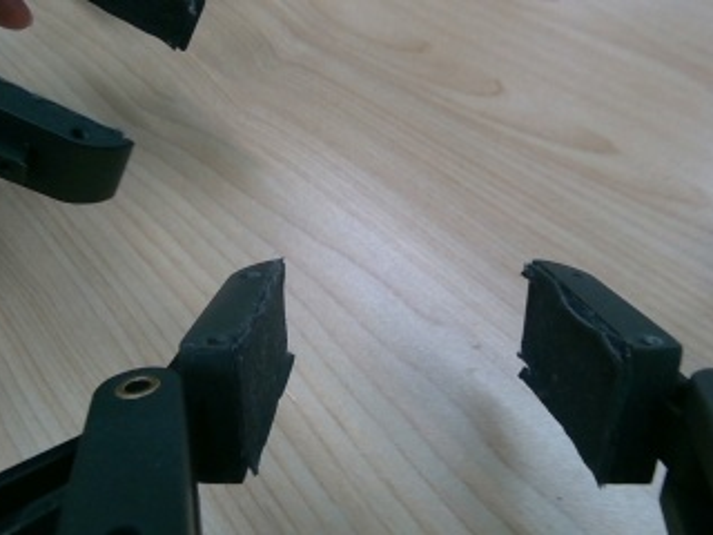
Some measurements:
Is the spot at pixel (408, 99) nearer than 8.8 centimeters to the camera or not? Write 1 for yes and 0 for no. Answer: 0
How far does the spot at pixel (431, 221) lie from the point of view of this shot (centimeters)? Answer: 17.1 centimeters
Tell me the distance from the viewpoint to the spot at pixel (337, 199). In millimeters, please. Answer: 181 millimeters
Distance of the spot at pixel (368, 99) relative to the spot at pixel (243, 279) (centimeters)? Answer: 13.6 centimeters
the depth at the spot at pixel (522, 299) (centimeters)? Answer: 15.2 centimeters
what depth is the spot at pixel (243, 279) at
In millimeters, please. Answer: 91 millimeters
